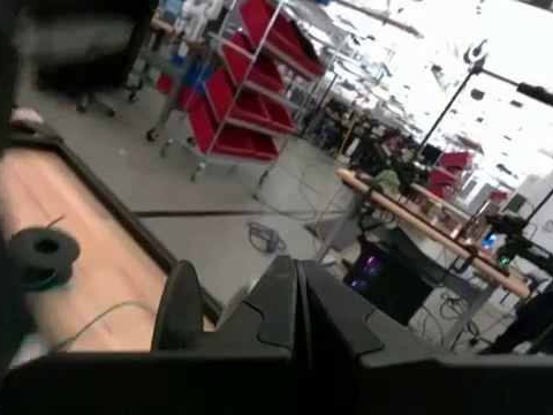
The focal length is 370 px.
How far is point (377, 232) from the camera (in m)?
2.53
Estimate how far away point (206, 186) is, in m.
3.18
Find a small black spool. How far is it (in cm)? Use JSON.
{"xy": [44, 248], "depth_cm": 40.3}
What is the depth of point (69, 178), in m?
0.62
